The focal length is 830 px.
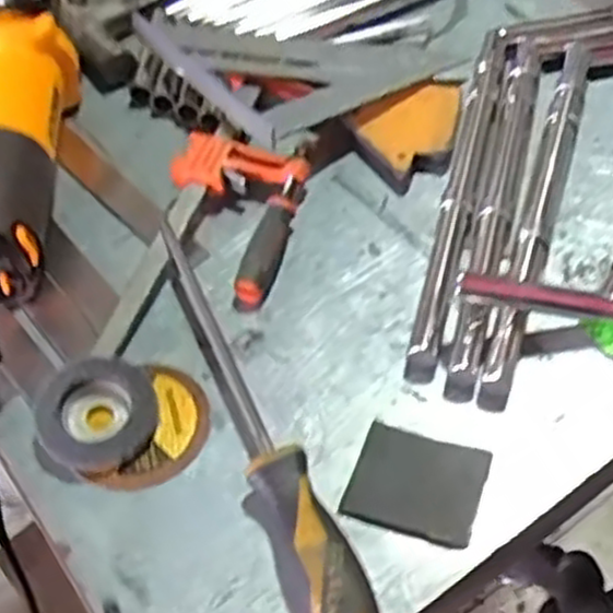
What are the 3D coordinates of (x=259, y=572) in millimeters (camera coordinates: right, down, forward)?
(-24, 137, 422)

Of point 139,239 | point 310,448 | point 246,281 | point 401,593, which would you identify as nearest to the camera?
point 401,593

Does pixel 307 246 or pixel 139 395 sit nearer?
pixel 139 395

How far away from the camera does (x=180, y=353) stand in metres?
0.521

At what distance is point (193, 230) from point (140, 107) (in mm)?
154

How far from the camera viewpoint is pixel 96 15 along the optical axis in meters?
0.703

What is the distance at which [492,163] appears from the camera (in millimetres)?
580

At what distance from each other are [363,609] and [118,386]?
0.196m

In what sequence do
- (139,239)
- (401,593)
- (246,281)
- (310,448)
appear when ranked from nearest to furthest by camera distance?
1. (401,593)
2. (310,448)
3. (246,281)
4. (139,239)

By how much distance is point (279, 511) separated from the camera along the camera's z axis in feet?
1.367

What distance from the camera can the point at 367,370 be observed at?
1.618ft

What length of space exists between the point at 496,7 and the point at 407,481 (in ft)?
1.500

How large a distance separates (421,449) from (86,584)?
0.620 ft

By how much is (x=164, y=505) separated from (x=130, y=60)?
1.266 ft

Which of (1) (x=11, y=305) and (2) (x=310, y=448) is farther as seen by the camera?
(1) (x=11, y=305)

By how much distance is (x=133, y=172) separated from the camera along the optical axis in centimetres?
60.6

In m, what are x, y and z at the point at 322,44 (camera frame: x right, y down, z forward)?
(0.015, -0.208, 0.690)

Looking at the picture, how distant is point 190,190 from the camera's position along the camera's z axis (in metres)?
0.591

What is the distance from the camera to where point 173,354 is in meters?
0.521

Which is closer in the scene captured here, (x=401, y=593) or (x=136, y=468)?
(x=401, y=593)

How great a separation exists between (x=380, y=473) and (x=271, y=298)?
0.475 ft

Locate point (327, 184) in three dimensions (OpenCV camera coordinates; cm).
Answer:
(1.6, -8.5, 59.8)

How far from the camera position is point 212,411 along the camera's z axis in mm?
494
